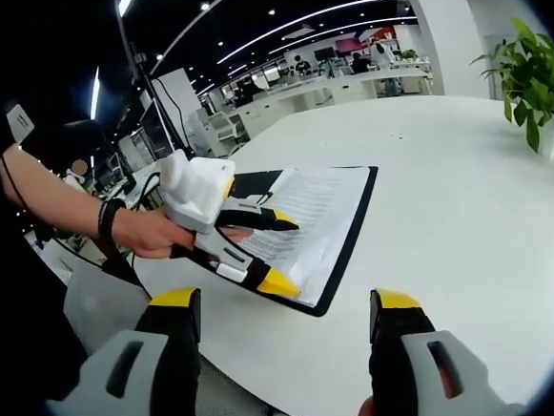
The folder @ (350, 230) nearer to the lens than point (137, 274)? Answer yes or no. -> yes
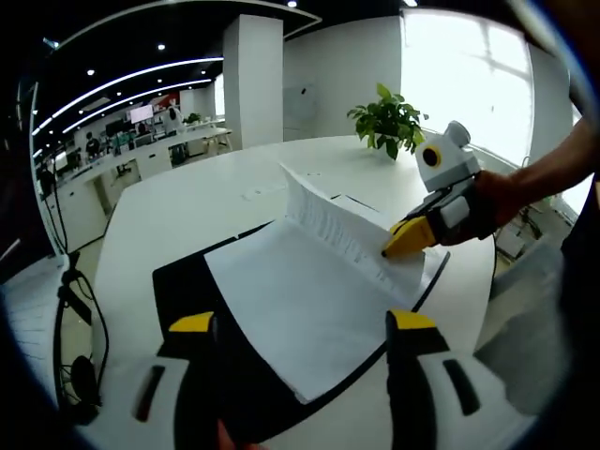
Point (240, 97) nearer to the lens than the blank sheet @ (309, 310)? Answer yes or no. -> no
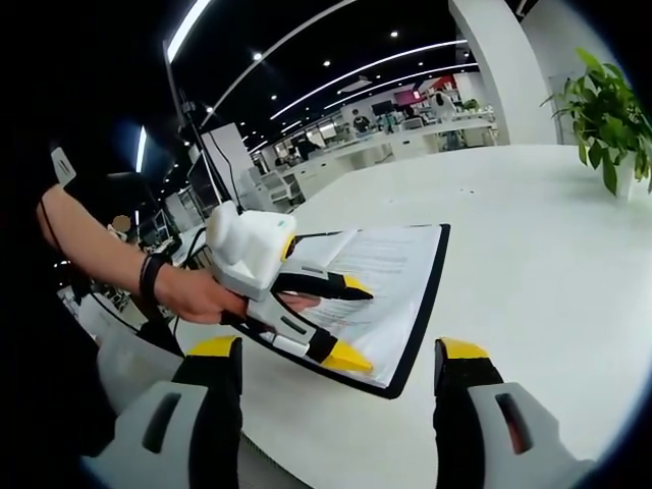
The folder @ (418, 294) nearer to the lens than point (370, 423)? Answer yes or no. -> no
